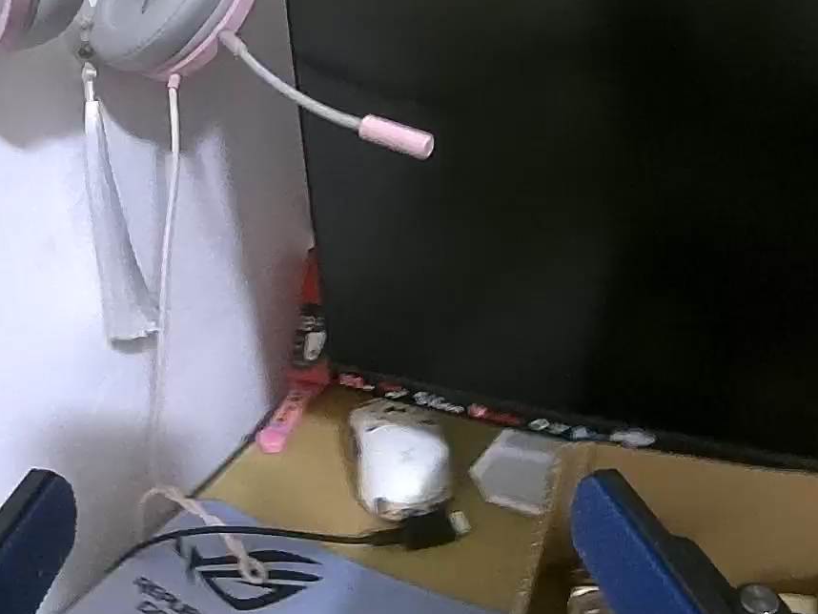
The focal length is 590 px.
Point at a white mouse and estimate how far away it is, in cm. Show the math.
Pixel: (398, 442)
Opposite edges: (357, 464), (449, 452)
Apparent size = √((449 − 357)² + (464 − 452)²) = 93 px
Physical size ≈ 6.1 cm
Distance = focal length × physical size / apparent size = 590 × 6.1 / 93 = 38.7 cm
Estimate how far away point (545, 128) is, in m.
0.213
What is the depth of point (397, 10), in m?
0.217
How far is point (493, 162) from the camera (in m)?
0.232
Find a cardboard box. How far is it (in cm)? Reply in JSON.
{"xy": [796, 533], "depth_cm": 21.3}
